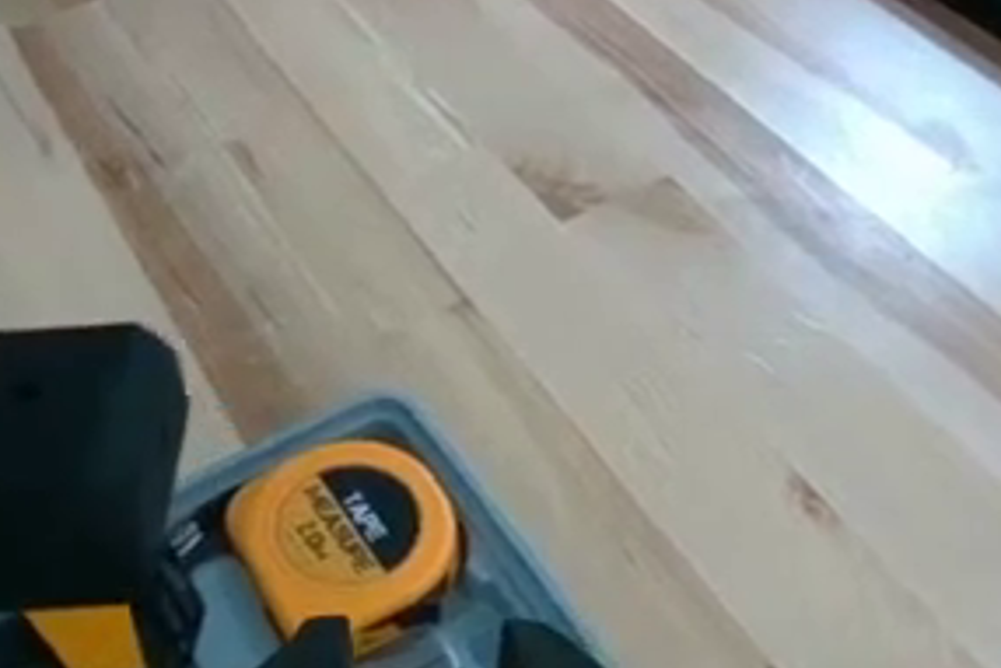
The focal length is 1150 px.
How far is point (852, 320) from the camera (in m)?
0.37
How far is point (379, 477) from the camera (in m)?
0.32
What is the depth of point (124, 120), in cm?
48.0
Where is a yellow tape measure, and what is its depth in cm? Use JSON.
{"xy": [341, 526], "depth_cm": 30.8}
